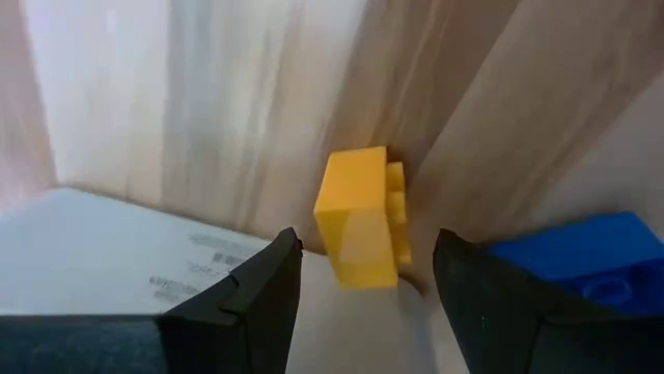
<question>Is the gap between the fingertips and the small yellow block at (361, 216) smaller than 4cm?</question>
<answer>Yes</answer>
